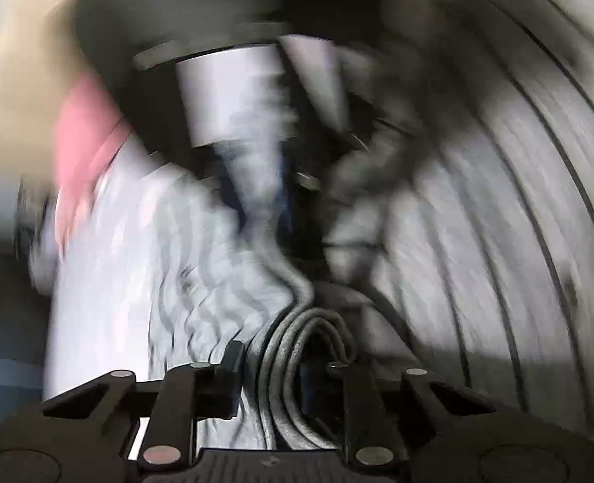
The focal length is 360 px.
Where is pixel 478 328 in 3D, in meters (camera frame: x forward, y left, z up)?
(0.126, -0.071, -0.032)

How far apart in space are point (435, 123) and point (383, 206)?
0.048m

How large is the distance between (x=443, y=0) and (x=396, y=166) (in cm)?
10.7

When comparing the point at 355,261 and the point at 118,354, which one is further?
the point at 118,354

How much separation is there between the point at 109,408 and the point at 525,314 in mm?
135

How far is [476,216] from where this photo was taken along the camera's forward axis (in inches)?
5.40

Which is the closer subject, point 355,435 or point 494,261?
point 355,435

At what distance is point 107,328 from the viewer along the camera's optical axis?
19.91 inches

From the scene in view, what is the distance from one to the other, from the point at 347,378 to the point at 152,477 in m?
0.057

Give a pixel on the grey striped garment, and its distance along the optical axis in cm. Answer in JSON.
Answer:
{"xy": [292, 352], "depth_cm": 12.6}

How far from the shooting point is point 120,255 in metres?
0.517

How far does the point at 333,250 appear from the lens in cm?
17.4

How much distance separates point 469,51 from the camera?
14.9 cm

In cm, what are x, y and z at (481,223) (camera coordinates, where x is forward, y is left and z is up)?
(13.5, -7.5, 0.8)

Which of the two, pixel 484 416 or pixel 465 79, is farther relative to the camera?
pixel 465 79

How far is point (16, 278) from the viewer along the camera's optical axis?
1.733 meters

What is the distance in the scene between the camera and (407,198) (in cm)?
16.4

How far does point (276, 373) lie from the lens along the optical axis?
0.122m
